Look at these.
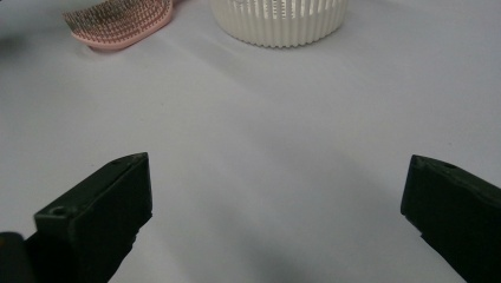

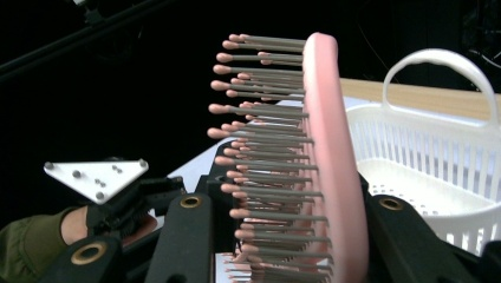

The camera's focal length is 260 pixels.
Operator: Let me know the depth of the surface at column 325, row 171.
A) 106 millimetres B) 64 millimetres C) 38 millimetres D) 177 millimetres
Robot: B
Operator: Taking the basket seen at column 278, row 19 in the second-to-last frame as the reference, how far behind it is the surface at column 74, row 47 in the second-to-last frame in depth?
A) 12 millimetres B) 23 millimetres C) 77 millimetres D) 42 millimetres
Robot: C
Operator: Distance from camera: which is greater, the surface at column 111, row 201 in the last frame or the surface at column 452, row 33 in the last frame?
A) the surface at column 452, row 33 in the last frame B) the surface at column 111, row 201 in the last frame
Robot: A
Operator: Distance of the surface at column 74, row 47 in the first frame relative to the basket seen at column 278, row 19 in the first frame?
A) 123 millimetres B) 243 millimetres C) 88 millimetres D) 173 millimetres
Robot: B
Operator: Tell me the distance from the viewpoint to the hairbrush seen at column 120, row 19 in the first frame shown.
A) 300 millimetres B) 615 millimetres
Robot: A
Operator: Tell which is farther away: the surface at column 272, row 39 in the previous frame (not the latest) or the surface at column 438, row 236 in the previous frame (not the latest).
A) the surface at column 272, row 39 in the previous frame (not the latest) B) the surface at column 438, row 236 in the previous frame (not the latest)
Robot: A
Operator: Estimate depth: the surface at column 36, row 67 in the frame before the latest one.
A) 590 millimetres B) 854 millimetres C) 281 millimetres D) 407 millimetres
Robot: C
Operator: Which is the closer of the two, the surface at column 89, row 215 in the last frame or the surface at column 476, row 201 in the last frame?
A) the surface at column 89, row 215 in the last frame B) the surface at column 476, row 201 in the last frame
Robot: B
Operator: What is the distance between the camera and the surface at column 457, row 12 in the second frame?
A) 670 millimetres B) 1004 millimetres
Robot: B
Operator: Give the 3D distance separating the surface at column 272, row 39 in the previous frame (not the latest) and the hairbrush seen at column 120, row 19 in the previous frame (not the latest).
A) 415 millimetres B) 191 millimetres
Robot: B
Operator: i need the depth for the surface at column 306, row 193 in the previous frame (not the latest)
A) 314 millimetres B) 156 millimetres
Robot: B
